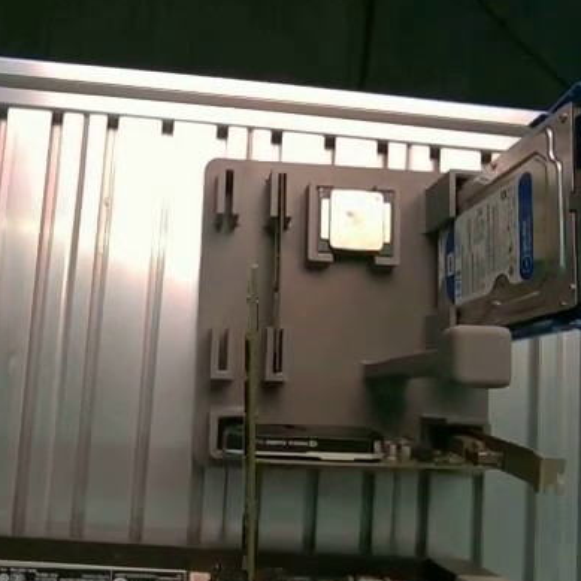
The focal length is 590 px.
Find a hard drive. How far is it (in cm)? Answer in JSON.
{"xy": [526, 256], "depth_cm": 30.5}
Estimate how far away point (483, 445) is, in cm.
34.8
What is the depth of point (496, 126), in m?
0.443
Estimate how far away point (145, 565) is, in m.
0.381
